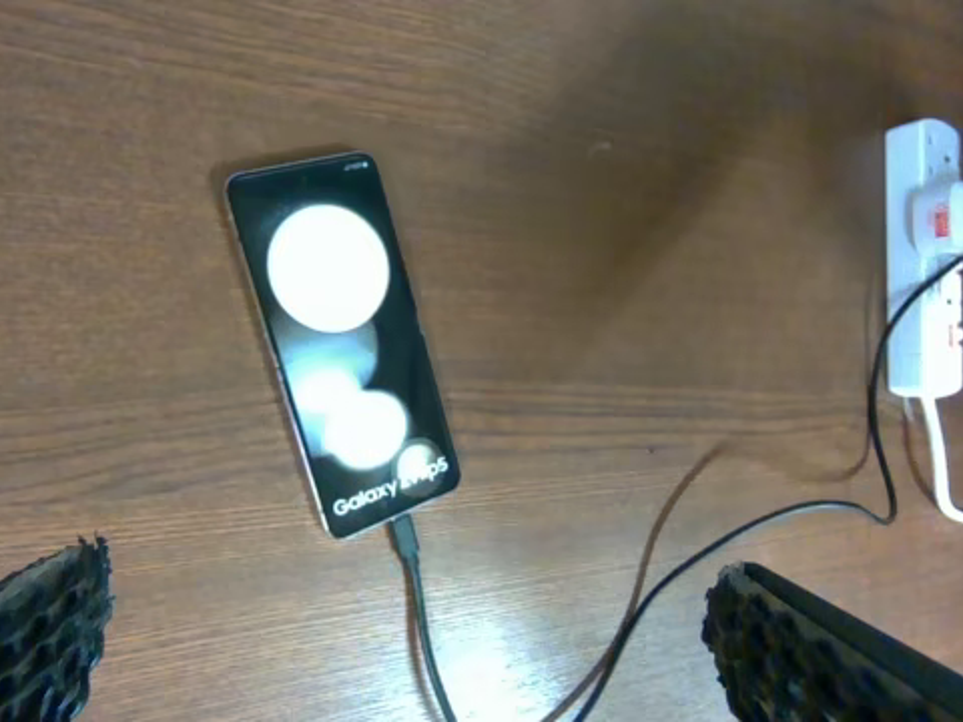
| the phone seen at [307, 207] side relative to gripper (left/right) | left |
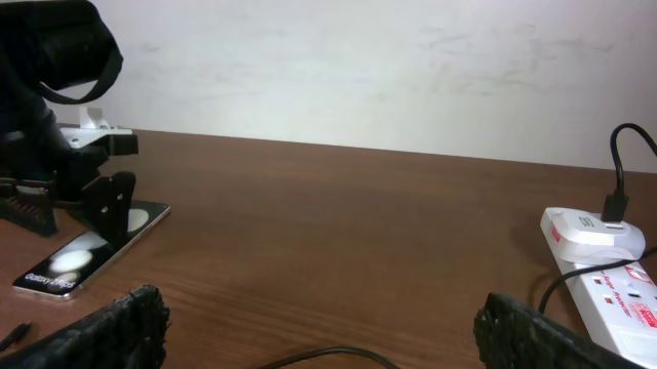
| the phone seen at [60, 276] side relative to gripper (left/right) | left |
